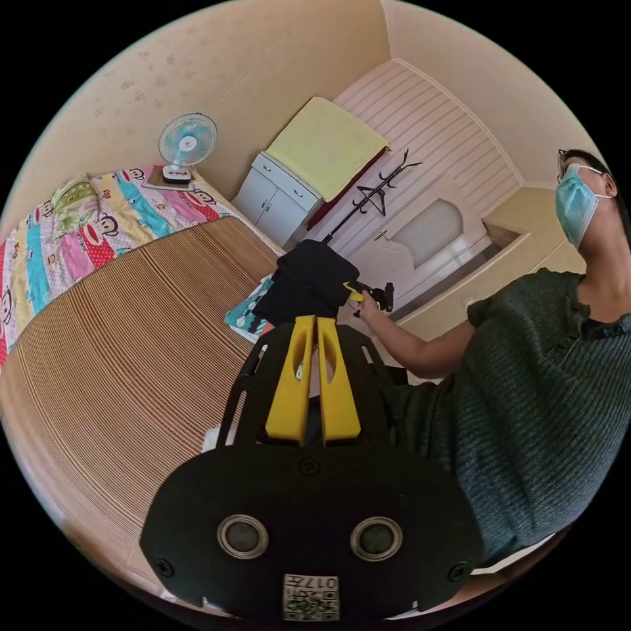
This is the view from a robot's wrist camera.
<question>How much distance separates the camera from the spot at 450,282 (m)? Round it.</question>
<answer>About 2.0 meters</answer>
<question>Seen from the camera, which is farther off, the spot at 300,211 or the spot at 407,266?</question>
<answer>The spot at 407,266</answer>
<question>Which is nearest the camera out of the spot at 415,296 and the spot at 171,320?</question>
<answer>The spot at 171,320</answer>
<question>If you measured from the camera, would the spot at 165,384 or the spot at 265,289 be closer?</question>
<answer>The spot at 165,384</answer>
<question>How far is it from the spot at 300,211 over to the spot at 407,266 (m)? Round it.</question>
<answer>About 1.5 meters</answer>
